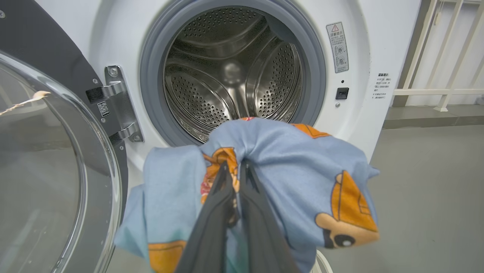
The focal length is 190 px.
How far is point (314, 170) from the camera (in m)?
0.09
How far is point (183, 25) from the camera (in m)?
0.27
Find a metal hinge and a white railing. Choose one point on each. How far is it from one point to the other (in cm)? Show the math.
Metal hinge: at (115, 90), depth ≈ 28.3 cm
White railing: at (407, 91), depth ≈ 120.8 cm
Gap in the image plane ≈ 133.0 cm
Depth gap = 120.8 - 28.3 = 92.5 cm
Total distance = √(gap in the image plane² + depth gap²) = √(133.0² + 92.5²) = 162.0 cm
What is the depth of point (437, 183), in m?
0.73
